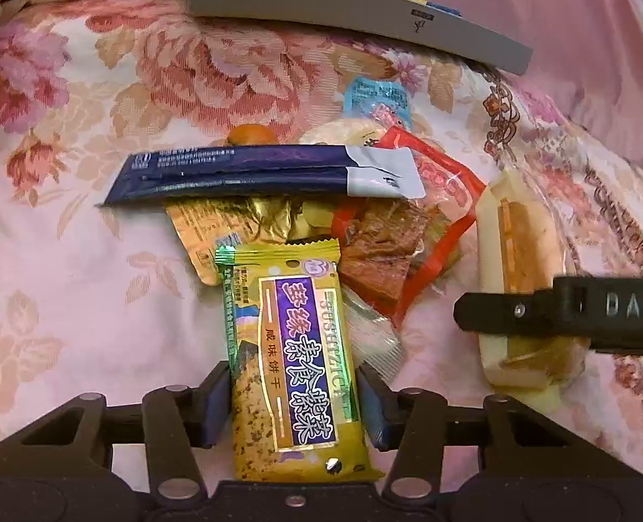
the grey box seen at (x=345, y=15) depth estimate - 25 cm
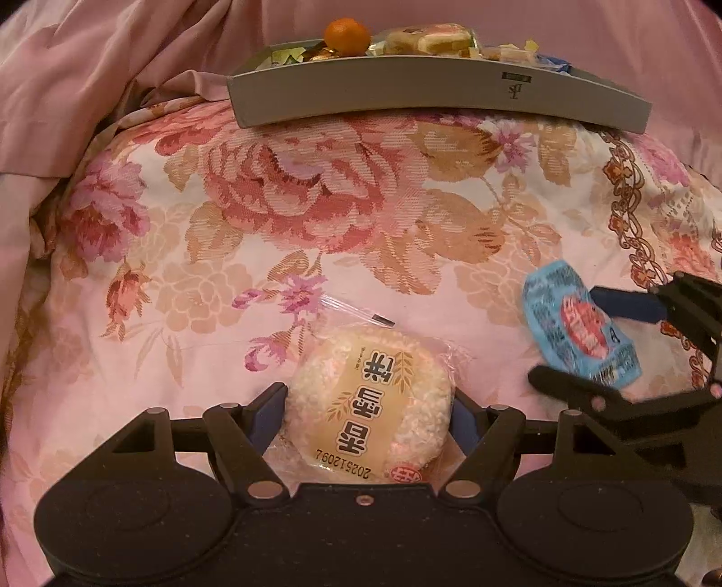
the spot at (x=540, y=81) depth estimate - 17 cm
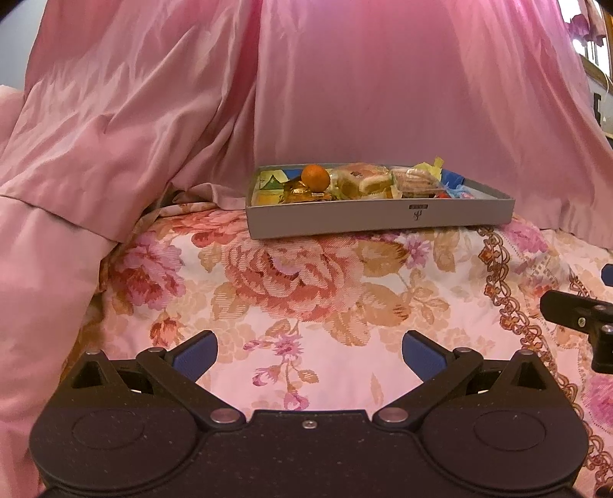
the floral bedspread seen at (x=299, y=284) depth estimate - 31 cm
